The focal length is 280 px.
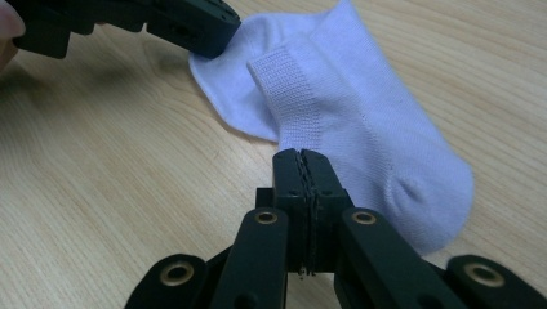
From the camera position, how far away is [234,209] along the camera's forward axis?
0.377 feet

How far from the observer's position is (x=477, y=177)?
113 mm

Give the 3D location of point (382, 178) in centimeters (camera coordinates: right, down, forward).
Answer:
(4.0, 0.9, 10.3)

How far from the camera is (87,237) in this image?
11.5 cm

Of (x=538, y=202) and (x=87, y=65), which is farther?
(x=87, y=65)

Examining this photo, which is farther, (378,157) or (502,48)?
(502,48)

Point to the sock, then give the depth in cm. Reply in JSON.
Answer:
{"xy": [361, 122], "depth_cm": 11.1}

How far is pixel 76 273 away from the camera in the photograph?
10.8cm

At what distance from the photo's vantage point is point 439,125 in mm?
125

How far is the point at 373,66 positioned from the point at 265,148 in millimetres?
59

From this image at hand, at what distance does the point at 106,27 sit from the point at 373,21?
0.526 feet

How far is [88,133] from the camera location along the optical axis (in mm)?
138

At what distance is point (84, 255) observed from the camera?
111 millimetres

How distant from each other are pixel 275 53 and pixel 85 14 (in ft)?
0.251

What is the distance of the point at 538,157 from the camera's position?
0.376ft

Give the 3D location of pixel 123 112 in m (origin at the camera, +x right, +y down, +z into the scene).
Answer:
(-0.076, -0.021, 0.142)

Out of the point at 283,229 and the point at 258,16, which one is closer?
the point at 283,229

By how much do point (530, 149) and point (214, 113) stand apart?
13.9cm
